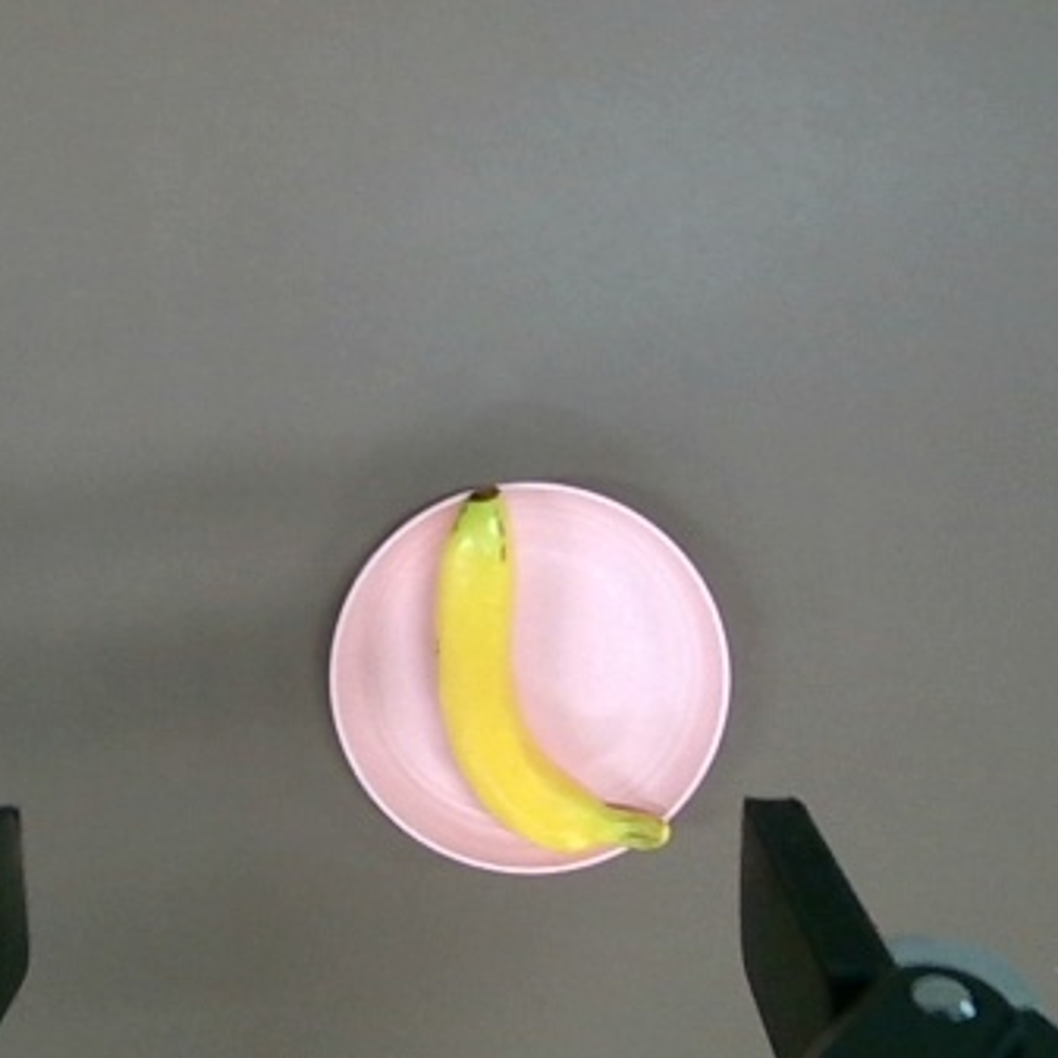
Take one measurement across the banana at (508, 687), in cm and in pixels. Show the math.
Actual size ≈ 16.6 cm
Edges: (442, 557), (593, 853)
Apparent size = √((593 - 442)² + (853 - 557)²) = 332 px
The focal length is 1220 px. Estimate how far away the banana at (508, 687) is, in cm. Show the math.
Depth = focal length × actual size / apparent size = 1220 × 16.6 / 332 = 61.0 cm
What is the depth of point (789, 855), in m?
0.131
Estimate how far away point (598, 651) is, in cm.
61.7
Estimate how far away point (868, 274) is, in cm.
60.7
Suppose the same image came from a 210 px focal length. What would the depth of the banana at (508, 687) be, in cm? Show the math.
Depth = focal length × actual size / apparent size = 210 × 16.6 / 332 = 10.5 cm
